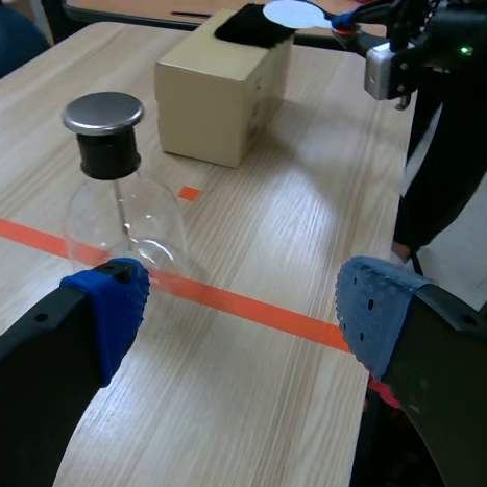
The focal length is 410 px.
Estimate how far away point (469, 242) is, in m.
1.425
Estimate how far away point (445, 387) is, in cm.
8.8
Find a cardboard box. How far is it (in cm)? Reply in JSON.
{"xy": [222, 89], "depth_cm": 39.4}
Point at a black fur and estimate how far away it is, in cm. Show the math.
Position in the image: (253, 23)
Opposite edges: (227, 20), (293, 31)
Apparent span = √((293 - 227)² + (31 - 20)²) = 67 px
Real span ≈ 7.4 cm
Distance from the camera = focal length × real span / apparent span = 410 × 7.4 / 67 = 45.3 cm
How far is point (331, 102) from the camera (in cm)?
55.1
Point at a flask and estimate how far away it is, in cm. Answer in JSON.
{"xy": [123, 214], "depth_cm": 28.9}
